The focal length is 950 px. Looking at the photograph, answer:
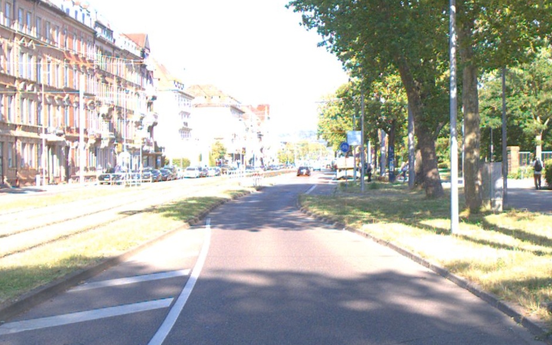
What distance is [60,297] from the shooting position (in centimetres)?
1216

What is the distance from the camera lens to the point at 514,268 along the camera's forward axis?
498 inches

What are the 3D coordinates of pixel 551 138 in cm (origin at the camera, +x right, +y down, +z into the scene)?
(2156, -253, 7362)

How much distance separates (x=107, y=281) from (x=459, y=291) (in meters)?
5.23

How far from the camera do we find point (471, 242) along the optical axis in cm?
1825

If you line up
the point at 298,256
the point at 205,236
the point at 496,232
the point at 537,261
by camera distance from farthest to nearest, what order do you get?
the point at 205,236
the point at 496,232
the point at 298,256
the point at 537,261

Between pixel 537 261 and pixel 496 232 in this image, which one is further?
pixel 496 232

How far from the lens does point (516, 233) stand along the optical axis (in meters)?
19.3

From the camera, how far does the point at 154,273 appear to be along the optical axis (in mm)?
15399

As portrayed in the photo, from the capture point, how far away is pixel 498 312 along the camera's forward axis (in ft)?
34.5

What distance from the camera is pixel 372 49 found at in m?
34.8

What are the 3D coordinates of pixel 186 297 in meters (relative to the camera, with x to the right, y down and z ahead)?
(-1.14, 1.53, 12.31)

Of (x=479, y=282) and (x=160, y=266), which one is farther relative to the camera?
(x=160, y=266)

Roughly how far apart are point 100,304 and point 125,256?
5569 millimetres

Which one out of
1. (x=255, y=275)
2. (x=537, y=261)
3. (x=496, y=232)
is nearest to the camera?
(x=537, y=261)

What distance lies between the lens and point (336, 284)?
1368 centimetres

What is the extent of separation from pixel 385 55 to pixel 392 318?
24562 mm

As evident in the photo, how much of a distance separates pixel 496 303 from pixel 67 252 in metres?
9.31

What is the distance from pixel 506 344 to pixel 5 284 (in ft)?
22.8

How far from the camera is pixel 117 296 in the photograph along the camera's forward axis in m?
12.4

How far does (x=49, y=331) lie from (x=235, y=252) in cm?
1013

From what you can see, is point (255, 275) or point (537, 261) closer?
point (537, 261)

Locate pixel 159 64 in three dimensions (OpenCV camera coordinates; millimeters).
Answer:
(-6933, -6167, 57143)
